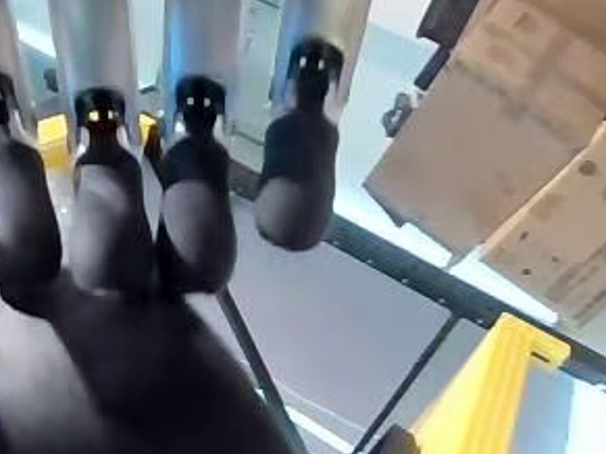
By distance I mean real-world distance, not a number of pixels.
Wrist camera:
<question>Straight-line distance, point (315,51) to point (209,382)?</question>
<answer>approx. 76 mm</answer>
<question>what is distance between point (117,323) and point (42,284)</question>
<answer>approx. 16 mm</answer>
<question>What's the 3D distance point (21,294) to point (192,242)?</question>
<answer>approx. 40 mm</answer>
<question>What's the distance to point (42,284) from the camera position?</question>
<answer>approx. 105 mm</answer>
